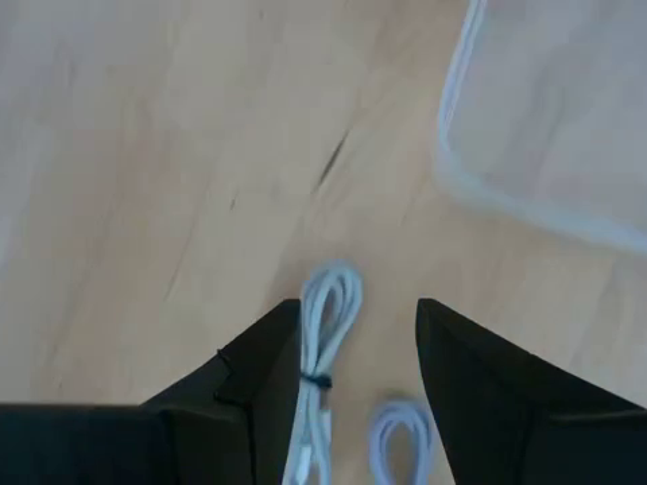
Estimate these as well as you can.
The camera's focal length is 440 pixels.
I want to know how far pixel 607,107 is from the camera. The camera is 20.3 cm from pixel 607,107.
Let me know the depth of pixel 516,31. Maybe 20.7 cm.
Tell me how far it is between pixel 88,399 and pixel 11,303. The distance is about 6.6 cm.
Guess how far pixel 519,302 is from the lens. Somewhere near 20.4 cm.
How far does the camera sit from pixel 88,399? Depth: 22.1 cm.
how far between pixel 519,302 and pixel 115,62 Around 23.5 cm.
